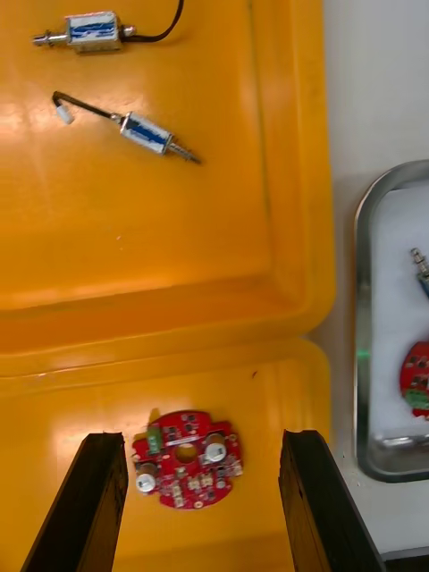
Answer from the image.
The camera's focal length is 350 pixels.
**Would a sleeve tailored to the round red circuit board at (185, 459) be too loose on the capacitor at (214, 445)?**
yes

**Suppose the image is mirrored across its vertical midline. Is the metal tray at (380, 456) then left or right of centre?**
left

